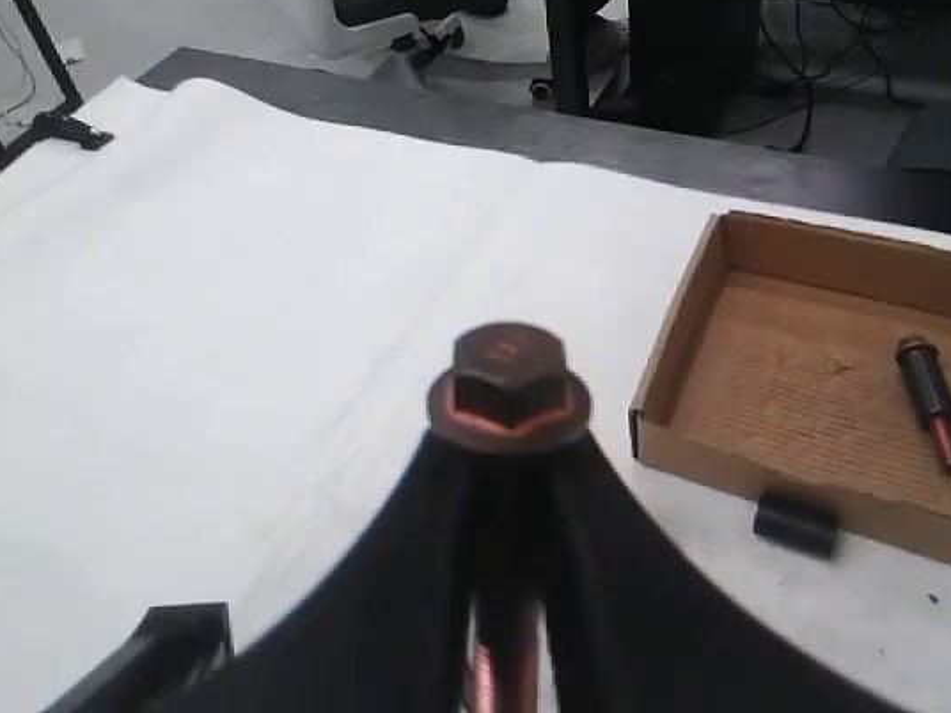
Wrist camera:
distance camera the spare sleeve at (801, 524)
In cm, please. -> 38.3 centimetres, roughly.
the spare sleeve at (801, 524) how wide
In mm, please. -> Looks like 20 millimetres.
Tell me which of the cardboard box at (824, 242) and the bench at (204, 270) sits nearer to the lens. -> The cardboard box is nearer the lens.
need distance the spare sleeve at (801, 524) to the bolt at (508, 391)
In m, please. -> It's about 0.327 metres.
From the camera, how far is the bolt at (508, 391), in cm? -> Maybe 10.1 centimetres.
